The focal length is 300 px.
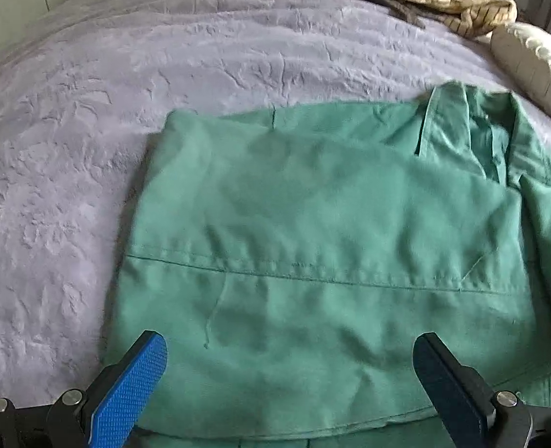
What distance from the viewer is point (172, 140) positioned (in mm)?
208

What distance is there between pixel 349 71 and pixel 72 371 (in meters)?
0.343

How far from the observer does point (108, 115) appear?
0.225m

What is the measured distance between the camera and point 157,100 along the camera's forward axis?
0.241 meters

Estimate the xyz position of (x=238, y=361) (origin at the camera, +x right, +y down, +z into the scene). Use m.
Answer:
(-0.019, 0.068, 0.137)

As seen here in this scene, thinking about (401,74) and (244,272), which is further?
(401,74)

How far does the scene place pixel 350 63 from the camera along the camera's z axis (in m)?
0.300

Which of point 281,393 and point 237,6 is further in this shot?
point 237,6

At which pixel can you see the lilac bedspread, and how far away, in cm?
(43, 167), 18.9 cm

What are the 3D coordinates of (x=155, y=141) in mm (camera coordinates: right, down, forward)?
(-94, -65, 217)

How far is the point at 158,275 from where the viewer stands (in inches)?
6.43

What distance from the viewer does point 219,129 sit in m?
0.218

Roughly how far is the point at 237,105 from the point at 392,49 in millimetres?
268

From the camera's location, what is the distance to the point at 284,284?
16.1 centimetres

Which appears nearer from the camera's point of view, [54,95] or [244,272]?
[244,272]

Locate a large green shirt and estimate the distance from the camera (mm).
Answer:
(325, 257), 171 mm

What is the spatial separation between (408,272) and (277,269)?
0.262ft

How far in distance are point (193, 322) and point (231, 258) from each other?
1.69 inches

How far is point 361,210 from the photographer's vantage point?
189mm
